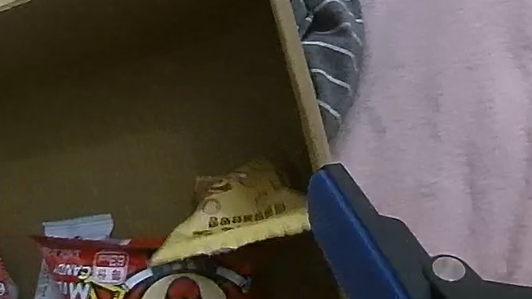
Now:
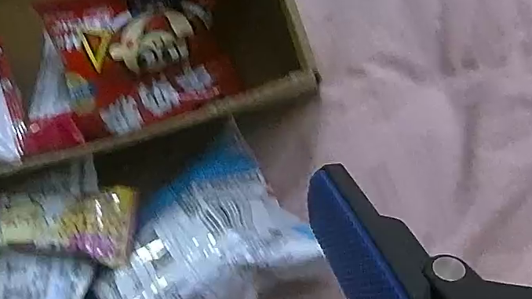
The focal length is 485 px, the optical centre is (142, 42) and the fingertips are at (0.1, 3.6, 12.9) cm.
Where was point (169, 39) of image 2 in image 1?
out of view
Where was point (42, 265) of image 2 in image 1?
out of view
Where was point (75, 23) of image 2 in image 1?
[82, 268]
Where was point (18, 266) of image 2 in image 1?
out of view
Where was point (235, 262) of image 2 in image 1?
out of view
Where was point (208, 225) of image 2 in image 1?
out of view
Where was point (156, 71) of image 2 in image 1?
out of view
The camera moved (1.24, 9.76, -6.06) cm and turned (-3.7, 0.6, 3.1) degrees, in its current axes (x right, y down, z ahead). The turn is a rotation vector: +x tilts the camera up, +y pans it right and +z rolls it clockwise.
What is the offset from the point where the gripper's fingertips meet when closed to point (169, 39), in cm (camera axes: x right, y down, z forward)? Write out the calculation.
Match in image 1: out of view, so can't triangulate
Depth ≈ 24.2 cm
Right of the camera = (x - centre x) × depth / focal length = (169 - 142) × 24.2 / 485 = 1.3 cm
Down from the camera = (y - centre y) × depth / focal length = (39 - 42) × 24.2 / 485 = -0.1 cm
From the fingertips = (right, down, depth) - fingertips = (1.3, -0.1, 24.2) - (0.1, 3.6, 12.9) = (1.2, -3.7, 11.3) cm
Is that point where the fingertips would close? no
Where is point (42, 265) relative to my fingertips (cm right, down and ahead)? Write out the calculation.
Match in image 1: out of view, so can't triangulate
Depth ≈ 20.9 cm
Right of the camera ≈ -4.7 cm
Down from the camera ≈ 10.6 cm
From the fingertips = (right, down, depth) - fingertips = (-4.7, 10.6, 20.9) - (0.1, 3.6, 12.9) = (-4.8, 7.0, 8.0) cm
Is that point where the fingertips would close? no
